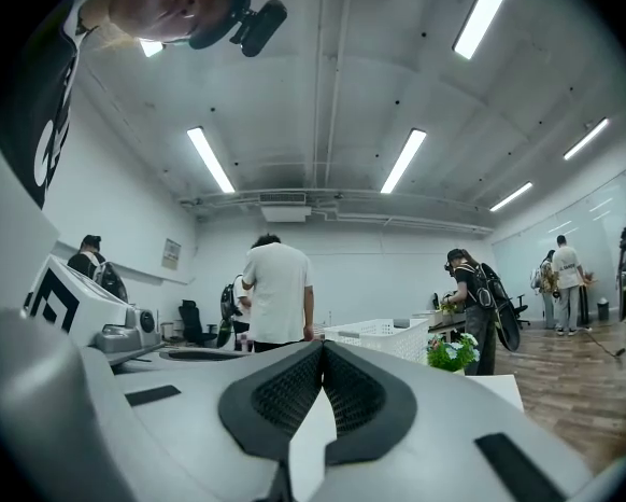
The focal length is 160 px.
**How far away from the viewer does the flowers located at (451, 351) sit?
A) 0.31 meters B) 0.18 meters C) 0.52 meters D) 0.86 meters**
A

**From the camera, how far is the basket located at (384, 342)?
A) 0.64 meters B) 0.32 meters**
B

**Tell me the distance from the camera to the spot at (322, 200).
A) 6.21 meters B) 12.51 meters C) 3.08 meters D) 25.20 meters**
C

